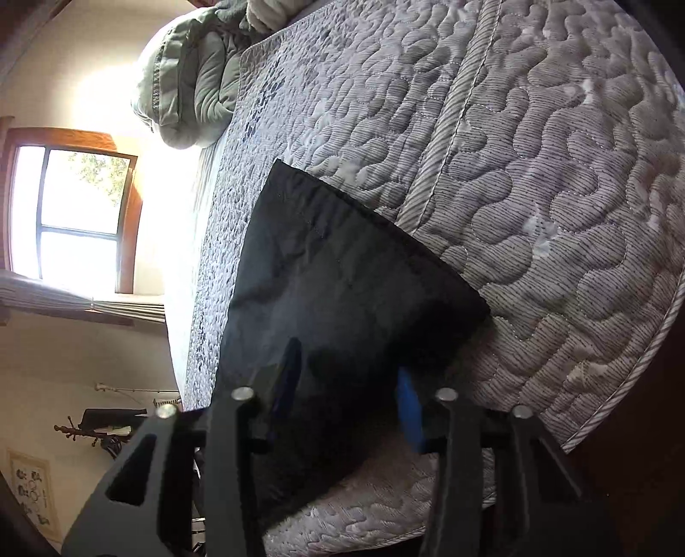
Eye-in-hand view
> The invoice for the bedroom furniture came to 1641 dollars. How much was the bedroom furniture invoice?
The bedroom furniture invoice was 1641 dollars.
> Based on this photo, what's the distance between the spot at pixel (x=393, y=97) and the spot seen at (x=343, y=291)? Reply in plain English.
148 mm or so.
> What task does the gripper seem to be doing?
Folding or handling dark cloth
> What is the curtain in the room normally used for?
It is used to cover a window, blocking light and giving privacy.
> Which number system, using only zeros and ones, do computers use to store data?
Computers store data using the binary system.
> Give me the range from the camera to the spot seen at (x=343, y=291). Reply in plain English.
It's 135 mm away.
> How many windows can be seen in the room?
There is one window in view.
